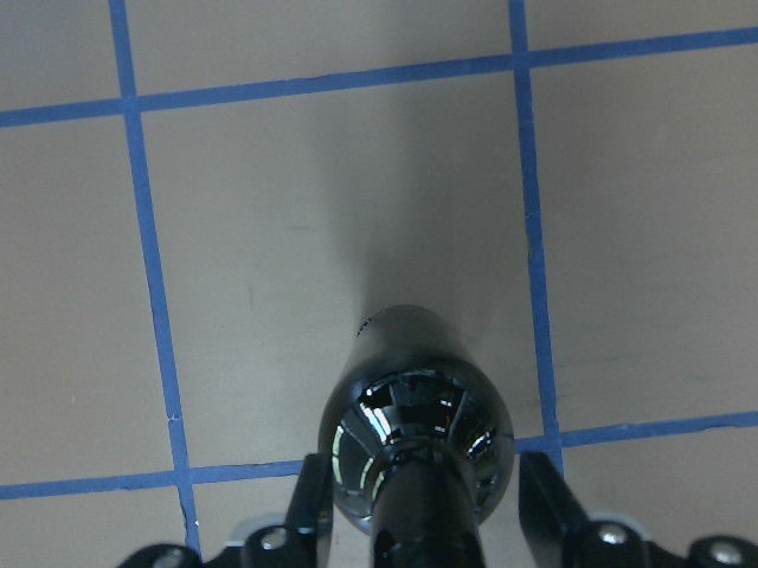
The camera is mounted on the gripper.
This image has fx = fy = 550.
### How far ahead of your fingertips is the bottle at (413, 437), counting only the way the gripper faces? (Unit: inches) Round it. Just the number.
1

